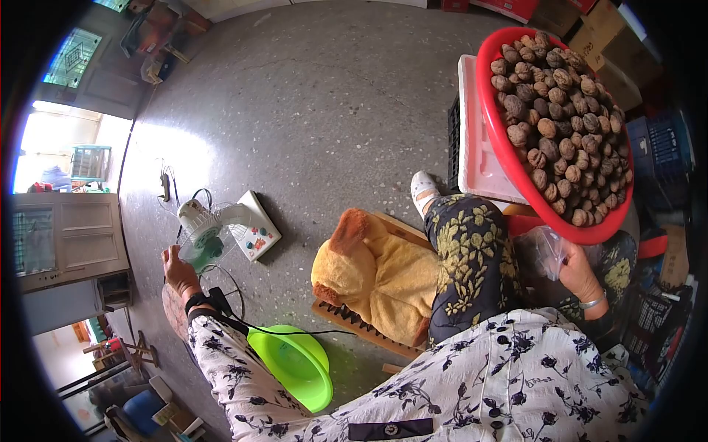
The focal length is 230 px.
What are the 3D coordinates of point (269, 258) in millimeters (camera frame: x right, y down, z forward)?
(-383, 142, 905)

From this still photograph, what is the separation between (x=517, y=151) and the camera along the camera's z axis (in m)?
0.29

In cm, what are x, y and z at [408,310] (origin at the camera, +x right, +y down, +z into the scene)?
(10.1, 17.8, 43.9)

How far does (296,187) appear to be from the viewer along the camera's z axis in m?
0.86

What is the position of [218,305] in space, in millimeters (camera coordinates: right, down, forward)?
(-302, 174, 396)

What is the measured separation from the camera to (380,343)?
0.50m

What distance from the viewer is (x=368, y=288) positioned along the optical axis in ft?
1.41

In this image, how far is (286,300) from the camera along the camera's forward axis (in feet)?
2.98

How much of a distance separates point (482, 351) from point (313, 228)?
29.05 inches

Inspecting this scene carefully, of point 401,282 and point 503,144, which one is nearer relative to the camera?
point 503,144

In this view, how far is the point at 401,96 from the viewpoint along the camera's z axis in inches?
30.34

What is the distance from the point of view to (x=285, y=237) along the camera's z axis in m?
0.88

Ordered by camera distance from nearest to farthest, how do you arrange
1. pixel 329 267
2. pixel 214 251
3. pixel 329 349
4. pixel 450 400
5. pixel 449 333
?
pixel 450 400 < pixel 449 333 < pixel 329 267 < pixel 214 251 < pixel 329 349

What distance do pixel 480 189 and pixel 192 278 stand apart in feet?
2.20

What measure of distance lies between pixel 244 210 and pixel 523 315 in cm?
97.3

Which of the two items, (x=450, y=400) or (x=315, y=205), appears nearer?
(x=450, y=400)

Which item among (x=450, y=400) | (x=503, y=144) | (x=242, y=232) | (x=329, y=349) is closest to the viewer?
(x=450, y=400)

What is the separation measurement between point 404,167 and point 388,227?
378mm

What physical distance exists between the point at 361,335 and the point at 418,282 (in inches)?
8.36

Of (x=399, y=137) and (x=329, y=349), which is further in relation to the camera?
(x=329, y=349)

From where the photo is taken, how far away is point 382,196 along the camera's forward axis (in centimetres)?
79.8

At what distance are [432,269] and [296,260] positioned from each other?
0.60 meters

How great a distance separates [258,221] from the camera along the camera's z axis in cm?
85.3
